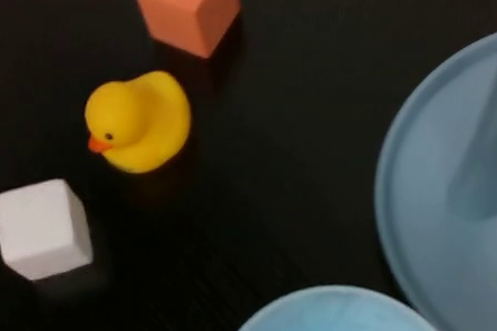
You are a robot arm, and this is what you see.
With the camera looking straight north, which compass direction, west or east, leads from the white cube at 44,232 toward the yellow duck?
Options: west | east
east
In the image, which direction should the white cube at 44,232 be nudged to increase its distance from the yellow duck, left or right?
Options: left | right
left
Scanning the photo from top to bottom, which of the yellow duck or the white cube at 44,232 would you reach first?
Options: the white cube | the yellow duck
the yellow duck
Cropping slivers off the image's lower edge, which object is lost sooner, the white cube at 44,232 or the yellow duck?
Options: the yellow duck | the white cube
the white cube
